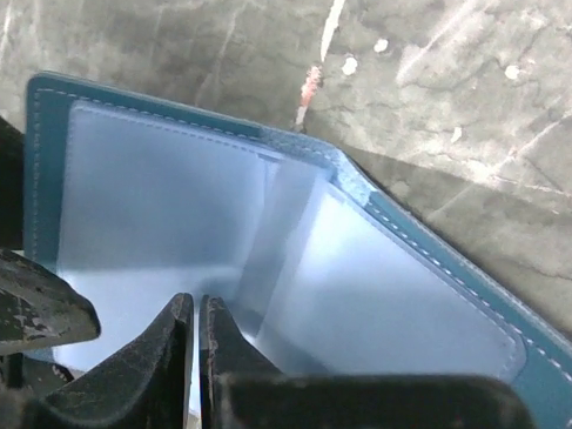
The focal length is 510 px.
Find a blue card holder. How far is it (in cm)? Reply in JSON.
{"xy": [192, 201], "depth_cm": 13.5}
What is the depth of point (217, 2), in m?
0.15
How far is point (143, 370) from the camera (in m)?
0.09
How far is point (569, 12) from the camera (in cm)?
8.9
